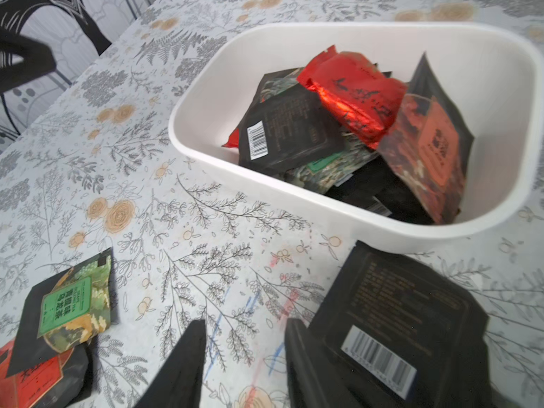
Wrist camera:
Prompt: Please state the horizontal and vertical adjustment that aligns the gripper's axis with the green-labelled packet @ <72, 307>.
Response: 15.9 centimeters left; 9.2 centimeters down

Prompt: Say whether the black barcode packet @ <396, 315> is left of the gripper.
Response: no

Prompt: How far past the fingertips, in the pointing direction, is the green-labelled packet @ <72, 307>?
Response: ~8.7 centimeters

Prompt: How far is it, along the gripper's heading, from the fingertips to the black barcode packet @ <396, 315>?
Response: ~3.9 centimeters

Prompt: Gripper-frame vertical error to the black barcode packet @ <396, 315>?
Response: 3.9 centimeters down

